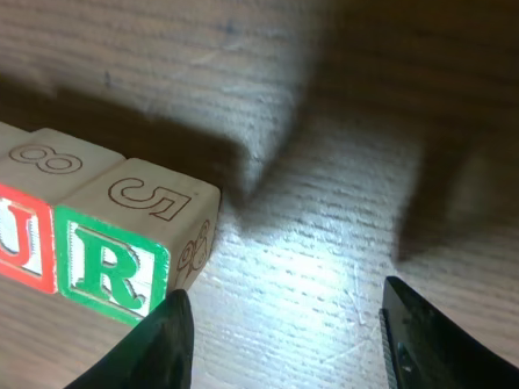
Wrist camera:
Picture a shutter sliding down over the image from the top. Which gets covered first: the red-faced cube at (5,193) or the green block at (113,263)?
the red-faced cube
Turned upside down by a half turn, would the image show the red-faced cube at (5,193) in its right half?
yes
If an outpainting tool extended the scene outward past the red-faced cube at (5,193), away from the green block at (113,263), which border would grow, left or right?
left
